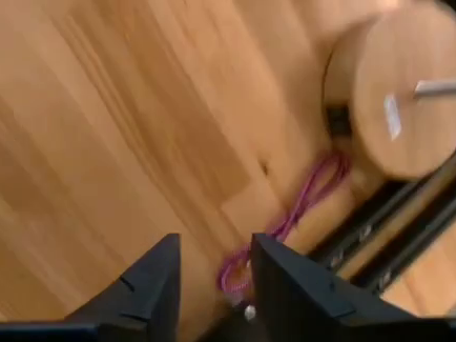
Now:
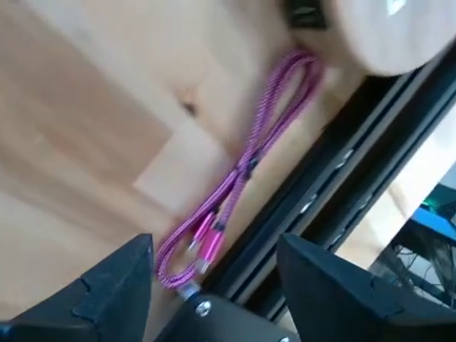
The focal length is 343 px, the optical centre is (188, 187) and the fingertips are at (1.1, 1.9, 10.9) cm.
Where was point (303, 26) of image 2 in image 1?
[337, 134]
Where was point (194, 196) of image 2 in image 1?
[256, 231]
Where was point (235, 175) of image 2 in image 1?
[286, 221]
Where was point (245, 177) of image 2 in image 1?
[293, 223]
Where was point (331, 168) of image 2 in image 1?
[355, 237]
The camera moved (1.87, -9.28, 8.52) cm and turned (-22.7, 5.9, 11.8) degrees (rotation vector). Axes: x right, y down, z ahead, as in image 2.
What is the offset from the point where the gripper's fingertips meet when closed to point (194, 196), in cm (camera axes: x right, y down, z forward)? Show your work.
Same point in image 1: (256, 231)
Lens distortion: small
Without the rotation = (256, 231) rotated by (22.7, -5.9, -11.8) degrees = (215, 82)
Shift in y = 82 − 196 = -114 px
Pixels from centre = 82 − 187 = -105 px
Depth = (focal length × move down − pixels from centre × move ahead) / shift = (343 × (-9.28) − (-105) × 8.52) / (-114) = (-3183.04 − (-894.6)) / (-114) = -2288.44 / (-114) = 20.1 cm
Right of the camera = (x − centre x) × depth / focal length = (194 − 188) × 20.1 / 343 = 0.4 cm
Down from the camera = (y − centre y) × depth / focal length = (196 − 187) × 20.1 / 343 = 0.5 cm
Offset = (right, down, depth) − fingertips = (0.4, 0.5, 20.1) − (1.1, 1.9, 10.9) = (-0.7, -1.4, 9.2) cm
Between the fingers? no
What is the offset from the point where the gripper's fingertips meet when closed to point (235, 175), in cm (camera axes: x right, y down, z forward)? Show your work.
Same point in image 1: (286, 221)
Lens distortion: small
Without the rotation = (286, 221) rotated by (22.7, -5.9, -11.8) degrees = (243, 65)
Shift in y = 65 − 175 = -110 px
Pixels from centre = 65 − 187 = -122 px
Depth = (focal length × move down − pixels from centre × move ahead) / shift = (343 × (-9.28) − (-122) × 8.52) / (-110) = (-3183.04 − (-1039.44)) / (-110) = -2143.6 / (-110) = 19.5 cm
Right of the camera = (x − centre x) × depth / focal length = (235 − 188) × 19.5 / 343 = 2.7 cm
Down from the camera = (y − centre y) × depth / focal length = (175 − 187) × 19.5 / 343 = -0.7 cm
Offset = (right, down, depth) − fingertips = (2.7, -0.7, 19.5) − (1.1, 1.9, 10.9) = (1.6, -2.6, 8.6) cm
Between the fingers? no
